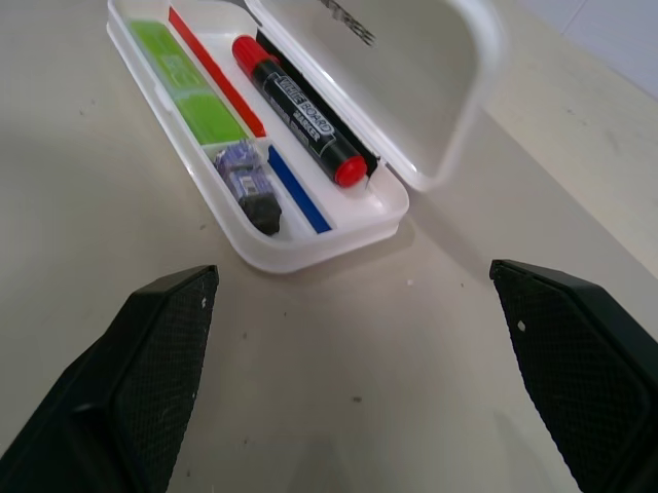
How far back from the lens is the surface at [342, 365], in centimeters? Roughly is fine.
15 cm.
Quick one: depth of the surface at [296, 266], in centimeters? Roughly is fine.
17 cm.
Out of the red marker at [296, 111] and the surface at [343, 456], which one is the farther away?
The red marker at [296, 111].
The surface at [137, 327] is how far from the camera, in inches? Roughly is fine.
3 in.
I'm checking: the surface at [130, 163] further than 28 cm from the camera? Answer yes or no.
No.
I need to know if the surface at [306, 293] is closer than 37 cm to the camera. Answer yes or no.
Yes.
